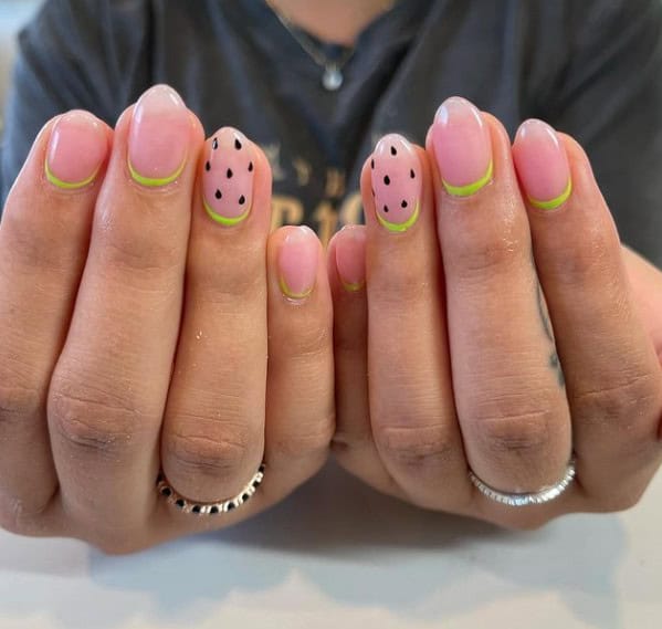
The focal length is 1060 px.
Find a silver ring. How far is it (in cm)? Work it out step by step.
Location: (526, 496)
Edge pixels: (482, 493), (571, 481)
Size in pixels = √((571 - 482)² + (493 - 481)²) = 90 px
Actual size ≈ 1.9 cm
Depth = focal length · actual size / size in pixels = 1060 · 1.9 / 90 = 22.4 cm
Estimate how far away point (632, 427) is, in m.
0.217
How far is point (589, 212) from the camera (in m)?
0.207
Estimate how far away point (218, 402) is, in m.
0.210
